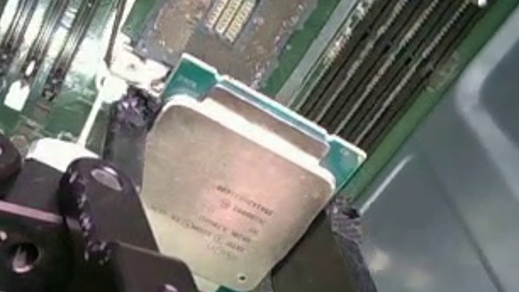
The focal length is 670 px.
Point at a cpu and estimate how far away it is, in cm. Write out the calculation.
Location: (234, 182)
Edges: (144, 136), (305, 230)
Apparent size = sqrt((305 - 144)^2 + (230 - 136)^2) = 186 px
True size ≈ 4.2 cm
Distance from the camera = focal length * true size / apparent size = 670 * 4.2 / 186 = 15.1 cm
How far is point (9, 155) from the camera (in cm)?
10.5
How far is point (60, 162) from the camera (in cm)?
12.3
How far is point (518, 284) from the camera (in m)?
0.194
